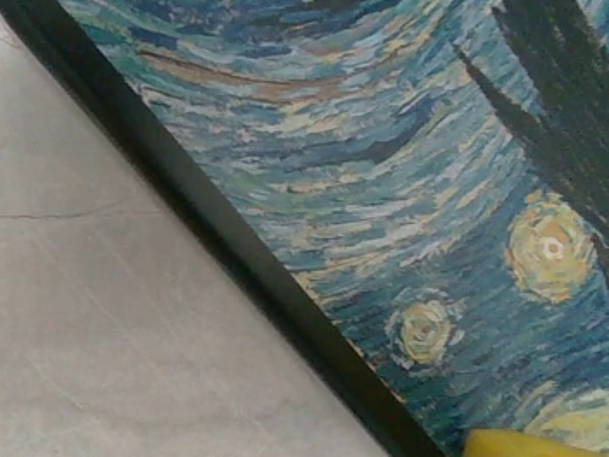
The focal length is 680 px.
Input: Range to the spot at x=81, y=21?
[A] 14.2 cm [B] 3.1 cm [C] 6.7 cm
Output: A
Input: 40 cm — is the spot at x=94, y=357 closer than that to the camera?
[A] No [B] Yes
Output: B
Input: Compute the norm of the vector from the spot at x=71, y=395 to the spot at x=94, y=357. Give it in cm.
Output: 1.1 cm.
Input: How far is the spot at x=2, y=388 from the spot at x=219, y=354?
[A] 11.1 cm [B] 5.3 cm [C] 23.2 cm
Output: B
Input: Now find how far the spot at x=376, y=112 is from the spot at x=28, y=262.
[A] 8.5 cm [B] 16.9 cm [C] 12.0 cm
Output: A
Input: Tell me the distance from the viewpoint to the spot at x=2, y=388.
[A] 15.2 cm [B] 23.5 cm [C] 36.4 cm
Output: A
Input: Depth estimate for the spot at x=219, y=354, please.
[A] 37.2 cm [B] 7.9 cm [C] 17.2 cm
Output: C
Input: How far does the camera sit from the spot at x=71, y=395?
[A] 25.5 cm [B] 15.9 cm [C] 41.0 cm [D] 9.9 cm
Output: B
